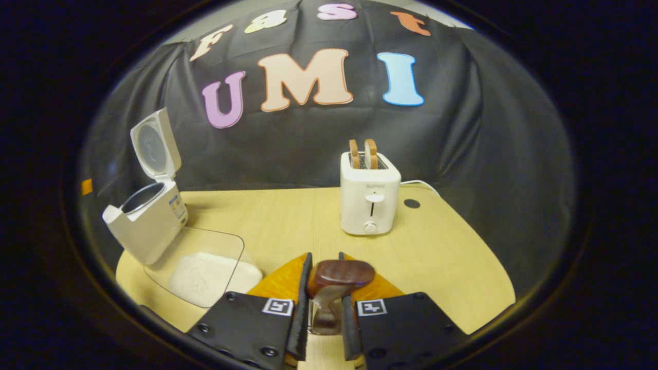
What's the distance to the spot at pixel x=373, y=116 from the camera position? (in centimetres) Its depth is about 55.7 centimetres.
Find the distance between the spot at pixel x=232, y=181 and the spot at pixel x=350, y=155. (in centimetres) Roughly 61.6 centimetres.
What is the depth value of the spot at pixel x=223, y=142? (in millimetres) I'd estimate 625 millimetres.
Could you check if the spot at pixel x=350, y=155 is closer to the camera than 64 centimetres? yes
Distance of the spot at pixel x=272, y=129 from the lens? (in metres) Estimated at 0.602 metres.
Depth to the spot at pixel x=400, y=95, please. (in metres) Approximately 0.501 metres.
